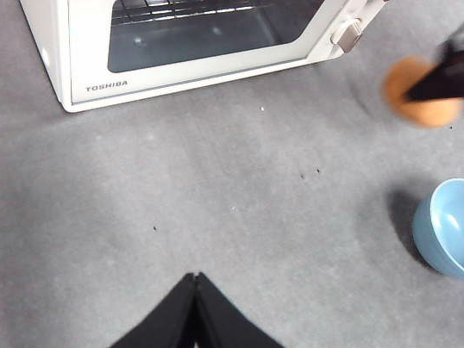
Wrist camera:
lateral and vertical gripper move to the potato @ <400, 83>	Right by 22.5cm, up by 4.8cm
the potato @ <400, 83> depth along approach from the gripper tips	34.7cm
